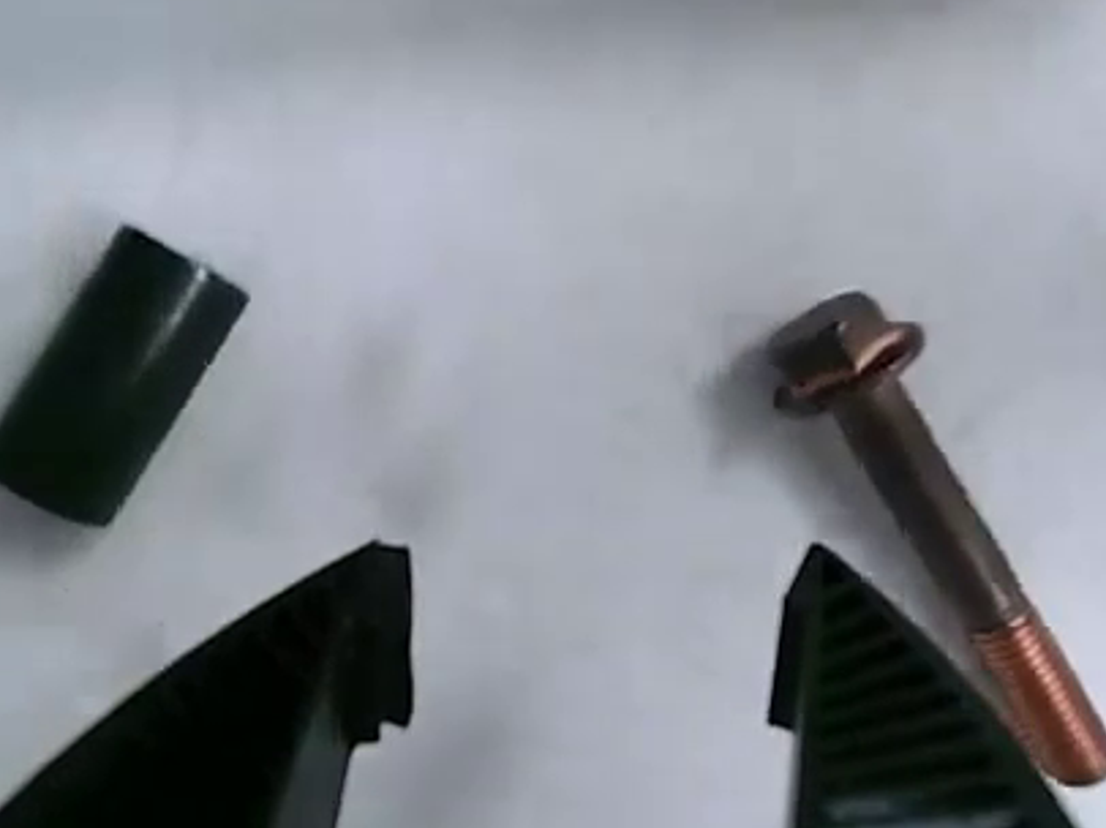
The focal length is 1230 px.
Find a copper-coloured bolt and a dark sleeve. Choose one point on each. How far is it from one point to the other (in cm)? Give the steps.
Copper-coloured bolt: at (941, 529), depth ≈ 16.5 cm
Dark sleeve: at (110, 377), depth ≈ 14.8 cm
Gap in the image plane ≈ 10.8 cm
Depth gap = 16.5 - 14.8 = 1.7 cm
Straight-line distance = √(gap in the image plane² + depth gap²) = √(10.8² + 1.7²) = 10.9 cm
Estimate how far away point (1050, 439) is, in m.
0.18
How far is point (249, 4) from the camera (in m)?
0.17
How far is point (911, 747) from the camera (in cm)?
9.8
